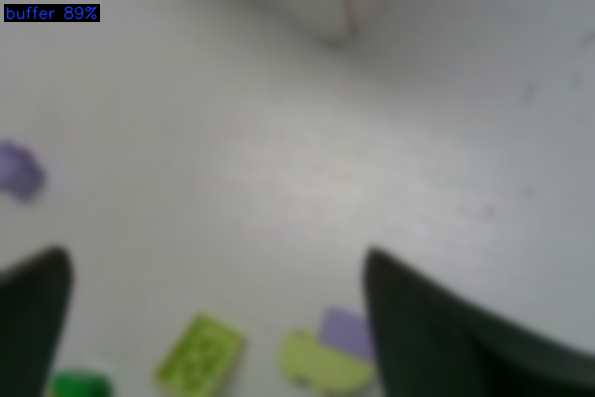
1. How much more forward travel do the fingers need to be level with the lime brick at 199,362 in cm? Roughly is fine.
approx. 4 centimetres
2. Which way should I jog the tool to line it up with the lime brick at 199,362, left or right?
left
